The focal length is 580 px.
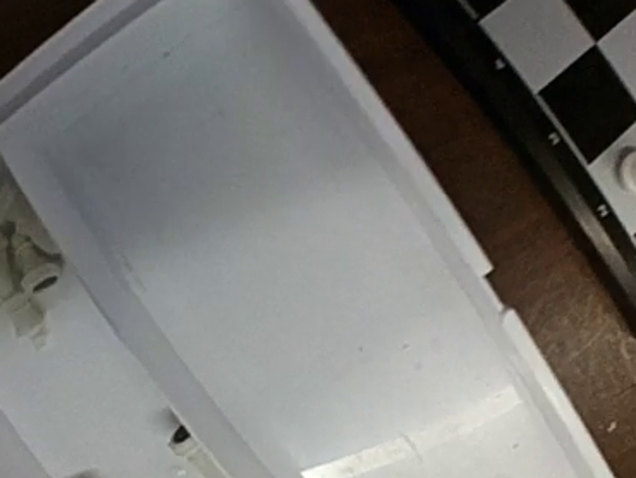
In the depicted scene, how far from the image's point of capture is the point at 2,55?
0.639 ft

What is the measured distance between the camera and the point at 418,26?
191 mm

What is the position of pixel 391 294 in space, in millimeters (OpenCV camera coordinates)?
(26, 20, 202)

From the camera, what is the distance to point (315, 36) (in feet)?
0.513

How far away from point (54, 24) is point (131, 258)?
9.5 cm

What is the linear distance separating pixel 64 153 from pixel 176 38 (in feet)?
0.191

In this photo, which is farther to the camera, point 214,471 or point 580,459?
point 214,471

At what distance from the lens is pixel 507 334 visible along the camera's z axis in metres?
0.166

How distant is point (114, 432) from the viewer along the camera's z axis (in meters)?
0.205

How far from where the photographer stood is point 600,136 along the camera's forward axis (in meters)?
0.186

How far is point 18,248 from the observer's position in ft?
0.623

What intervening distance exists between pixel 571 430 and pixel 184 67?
17.9cm

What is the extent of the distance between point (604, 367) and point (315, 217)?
0.131 m

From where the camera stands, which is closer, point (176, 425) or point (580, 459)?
point (580, 459)

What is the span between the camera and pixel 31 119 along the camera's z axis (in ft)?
0.554

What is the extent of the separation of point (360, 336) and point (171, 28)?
0.406ft

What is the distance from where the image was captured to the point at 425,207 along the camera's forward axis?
0.544ft

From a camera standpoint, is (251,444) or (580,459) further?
(251,444)

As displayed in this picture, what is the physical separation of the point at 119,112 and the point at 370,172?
91mm

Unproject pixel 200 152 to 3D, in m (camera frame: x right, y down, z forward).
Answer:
(-0.041, -0.030, 0.196)

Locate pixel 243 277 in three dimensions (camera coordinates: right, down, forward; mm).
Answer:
(-26, 14, 201)
